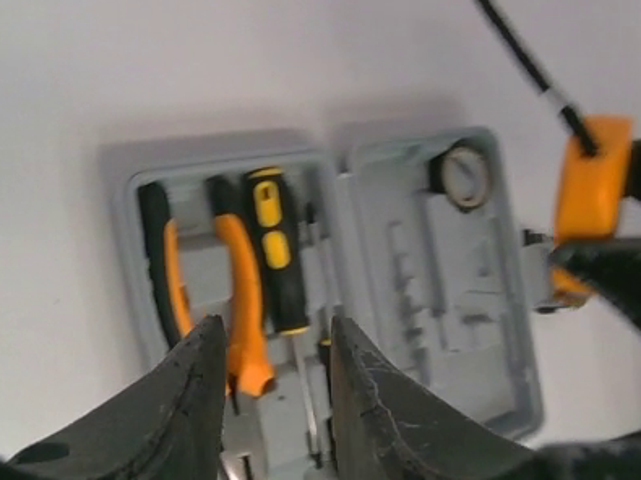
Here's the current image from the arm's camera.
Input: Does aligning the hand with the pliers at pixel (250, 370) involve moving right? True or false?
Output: false
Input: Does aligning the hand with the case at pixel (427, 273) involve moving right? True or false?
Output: true
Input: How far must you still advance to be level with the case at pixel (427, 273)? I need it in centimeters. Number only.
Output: 15.3
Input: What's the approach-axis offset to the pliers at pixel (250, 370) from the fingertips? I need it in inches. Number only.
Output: 2.8
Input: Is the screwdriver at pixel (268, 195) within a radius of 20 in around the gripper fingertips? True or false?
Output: true
